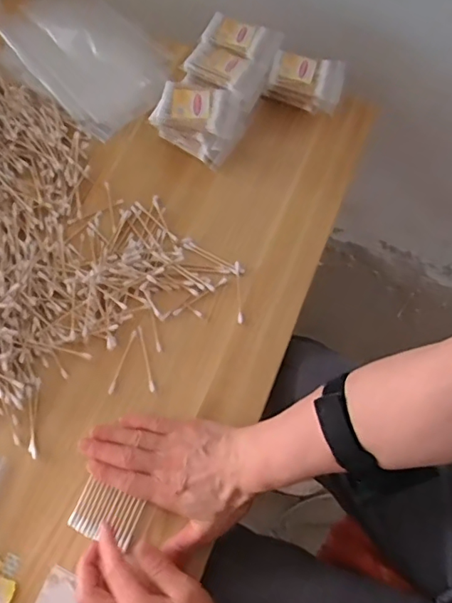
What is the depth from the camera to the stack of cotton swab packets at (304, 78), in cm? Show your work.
Edges: (270, 73), (342, 90)
True span parallel to the image plane ≈ 9.0 cm
Span in pixels = √((342 − 270)² + (90 − 73)²) = 74 px
Focal length ≈ 520 px
Depth = focal length × true span / span in pixels = 520 × 9.0 / 74 = 63.2 cm
